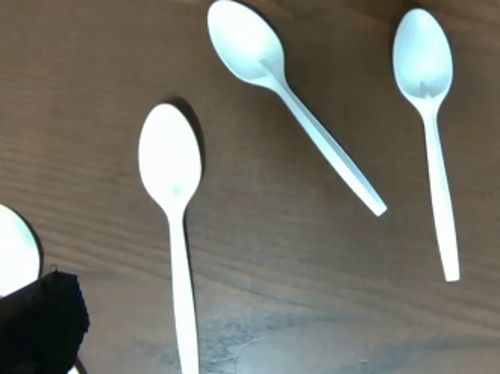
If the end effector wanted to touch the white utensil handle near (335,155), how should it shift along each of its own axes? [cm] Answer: right by 1.8 cm, down by 8.0 cm and forward by 20.0 cm
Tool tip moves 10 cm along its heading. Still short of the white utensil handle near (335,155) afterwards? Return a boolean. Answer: true
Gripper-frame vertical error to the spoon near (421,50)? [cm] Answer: down by 2.2 cm
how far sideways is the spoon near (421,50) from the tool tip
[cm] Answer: right by 7.3 cm
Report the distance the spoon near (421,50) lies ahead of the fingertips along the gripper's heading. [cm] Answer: about 23.1 cm
